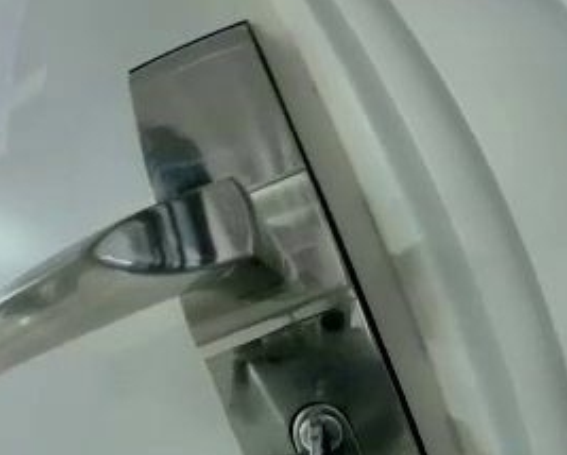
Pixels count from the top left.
Q: Does the lever handle at pixel (x=66, y=300) lie beyond 48 millimeters of the camera? True or false?
A: true
Q: Quick one: depth of the steel lock plate at pixel (x=217, y=164) in millimeters? No need to be exact. Answer in a sentence.
A: The camera sees the steel lock plate at pixel (x=217, y=164) at a depth of 141 millimeters.
Q: Would you say the spot at (x=287, y=164) lies more than 70 millimeters from where the camera is? True or false?
A: true
